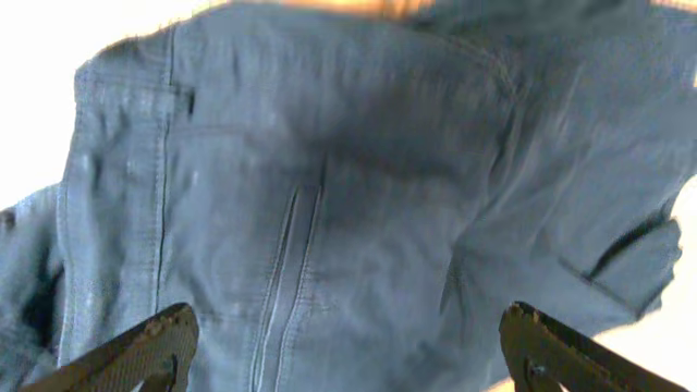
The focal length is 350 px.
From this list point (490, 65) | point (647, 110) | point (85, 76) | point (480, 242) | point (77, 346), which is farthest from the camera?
point (647, 110)

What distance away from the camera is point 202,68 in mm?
172

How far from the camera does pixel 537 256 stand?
28.7 centimetres

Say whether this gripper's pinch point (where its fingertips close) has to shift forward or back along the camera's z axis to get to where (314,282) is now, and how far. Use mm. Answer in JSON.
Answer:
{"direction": "forward", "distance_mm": 111}

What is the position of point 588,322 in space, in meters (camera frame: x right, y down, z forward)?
(0.228, 0.121, 0.337)

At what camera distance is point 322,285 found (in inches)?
8.26

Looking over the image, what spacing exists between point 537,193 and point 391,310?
0.476ft

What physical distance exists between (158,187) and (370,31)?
139 millimetres

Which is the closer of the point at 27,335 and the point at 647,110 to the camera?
the point at 27,335

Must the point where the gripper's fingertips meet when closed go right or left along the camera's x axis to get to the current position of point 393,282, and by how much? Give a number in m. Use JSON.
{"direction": "right", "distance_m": 0.029}

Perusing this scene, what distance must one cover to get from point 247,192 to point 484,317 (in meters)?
0.210

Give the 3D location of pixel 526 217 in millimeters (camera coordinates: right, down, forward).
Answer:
(136, 16, 274)

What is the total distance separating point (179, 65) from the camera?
0.168m

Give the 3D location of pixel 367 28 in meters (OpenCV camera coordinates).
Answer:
(0.009, -0.091, 0.191)

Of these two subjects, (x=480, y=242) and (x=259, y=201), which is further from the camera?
(x=480, y=242)

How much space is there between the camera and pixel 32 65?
15.5cm

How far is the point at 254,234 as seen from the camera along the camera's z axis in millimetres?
190

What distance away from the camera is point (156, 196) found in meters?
0.180

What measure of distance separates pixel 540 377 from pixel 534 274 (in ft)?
0.777

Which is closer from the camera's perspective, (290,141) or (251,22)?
(251,22)

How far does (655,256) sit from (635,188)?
0.077 m

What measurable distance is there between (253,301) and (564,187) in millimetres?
253

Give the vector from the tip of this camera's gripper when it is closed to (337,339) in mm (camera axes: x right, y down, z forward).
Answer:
(-9, 62, 141)

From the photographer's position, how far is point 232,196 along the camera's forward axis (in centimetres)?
18.6

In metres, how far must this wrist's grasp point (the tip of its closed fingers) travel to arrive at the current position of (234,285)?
0.114

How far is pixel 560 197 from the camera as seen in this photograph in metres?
0.286

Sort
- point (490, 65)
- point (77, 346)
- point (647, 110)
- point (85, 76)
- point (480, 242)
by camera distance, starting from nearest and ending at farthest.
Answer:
point (85, 76), point (77, 346), point (490, 65), point (480, 242), point (647, 110)
